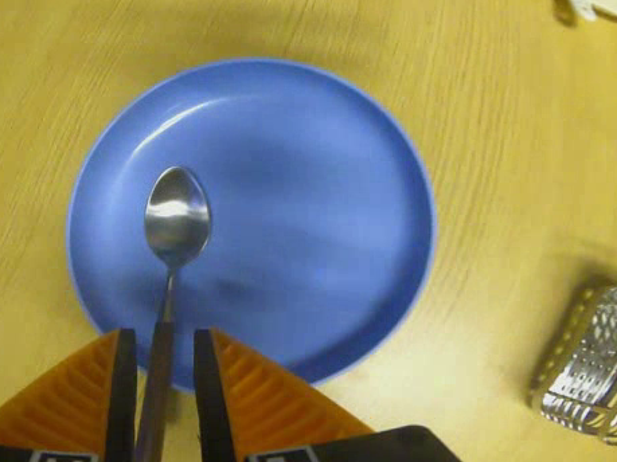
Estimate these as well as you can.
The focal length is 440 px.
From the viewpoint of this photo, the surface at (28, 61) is 28.0 cm away.
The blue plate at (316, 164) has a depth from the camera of 25.7 cm.
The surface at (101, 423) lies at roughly 8.8 cm from the camera.
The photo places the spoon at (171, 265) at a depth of 24.9 cm.
